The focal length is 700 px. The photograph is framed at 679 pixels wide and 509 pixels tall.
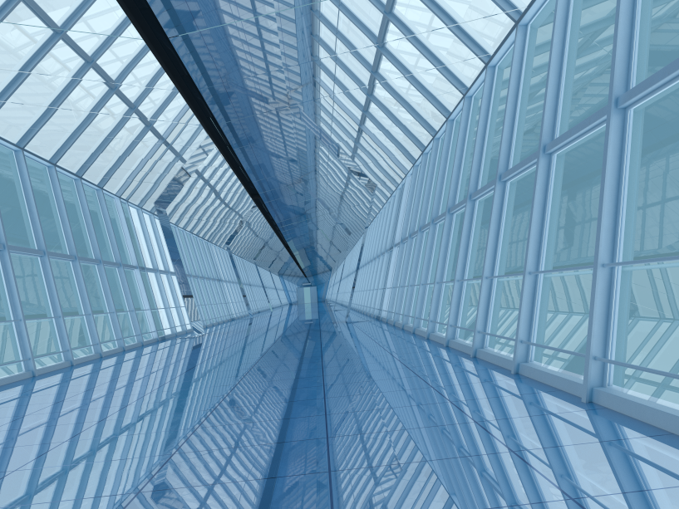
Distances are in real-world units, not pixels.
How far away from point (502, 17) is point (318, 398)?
18.3ft

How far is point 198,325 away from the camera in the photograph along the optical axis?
25.0 meters

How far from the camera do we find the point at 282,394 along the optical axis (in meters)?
7.69

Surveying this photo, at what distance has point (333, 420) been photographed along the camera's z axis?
589cm

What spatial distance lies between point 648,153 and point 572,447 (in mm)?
31829

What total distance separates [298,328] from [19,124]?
12.3 m

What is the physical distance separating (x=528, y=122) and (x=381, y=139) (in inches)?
553

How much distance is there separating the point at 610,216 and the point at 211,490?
352cm

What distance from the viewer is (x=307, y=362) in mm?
11073

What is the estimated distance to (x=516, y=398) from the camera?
6100mm

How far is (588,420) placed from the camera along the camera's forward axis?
4.95 m

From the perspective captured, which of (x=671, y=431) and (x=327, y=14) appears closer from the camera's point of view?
(x=671, y=431)

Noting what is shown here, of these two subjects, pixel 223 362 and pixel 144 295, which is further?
pixel 144 295

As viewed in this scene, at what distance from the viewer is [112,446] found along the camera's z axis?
18.8 feet

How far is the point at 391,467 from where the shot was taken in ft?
13.9

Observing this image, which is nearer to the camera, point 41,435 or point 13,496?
point 13,496

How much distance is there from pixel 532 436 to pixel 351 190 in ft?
63.1

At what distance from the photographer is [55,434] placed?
258 inches

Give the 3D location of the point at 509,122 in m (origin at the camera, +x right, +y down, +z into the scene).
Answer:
(2.39, -1.81, 9.78)

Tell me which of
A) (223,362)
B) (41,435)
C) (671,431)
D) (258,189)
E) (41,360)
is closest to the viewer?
(671,431)

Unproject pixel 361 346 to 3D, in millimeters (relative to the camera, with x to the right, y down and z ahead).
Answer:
(398, 1513, 13173)

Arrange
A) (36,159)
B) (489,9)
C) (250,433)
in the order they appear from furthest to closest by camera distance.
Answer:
(36,159) > (489,9) > (250,433)

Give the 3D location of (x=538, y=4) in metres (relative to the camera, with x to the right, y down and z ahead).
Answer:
(2.73, -3.32, 9.07)
